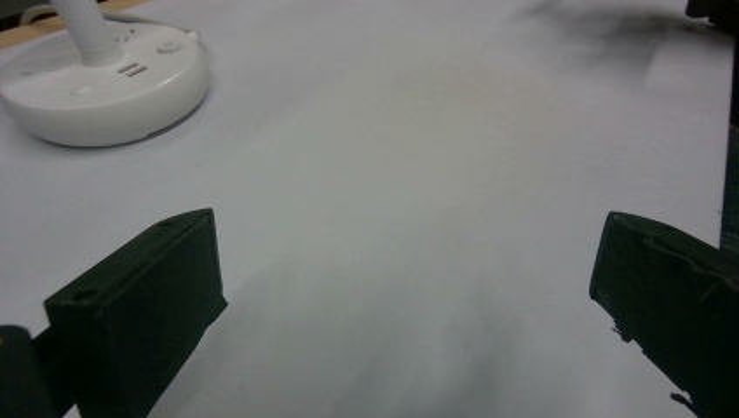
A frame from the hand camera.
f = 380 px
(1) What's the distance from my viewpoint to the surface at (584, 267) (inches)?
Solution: Relative to the camera, the surface at (584, 267) sits at a depth of 7.0 inches.
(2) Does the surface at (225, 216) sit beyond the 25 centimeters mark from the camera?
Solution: No
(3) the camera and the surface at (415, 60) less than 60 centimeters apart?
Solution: Yes
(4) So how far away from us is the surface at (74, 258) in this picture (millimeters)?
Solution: The surface at (74, 258) has a depth from the camera of 175 millimeters.
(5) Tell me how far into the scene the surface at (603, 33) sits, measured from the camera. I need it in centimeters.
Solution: Along the camera's viewing axis, the surface at (603, 33) is 34.9 centimeters out.
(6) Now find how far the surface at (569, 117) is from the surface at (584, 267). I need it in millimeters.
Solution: The distance separating the surface at (584, 267) and the surface at (569, 117) is roughly 127 millimeters.
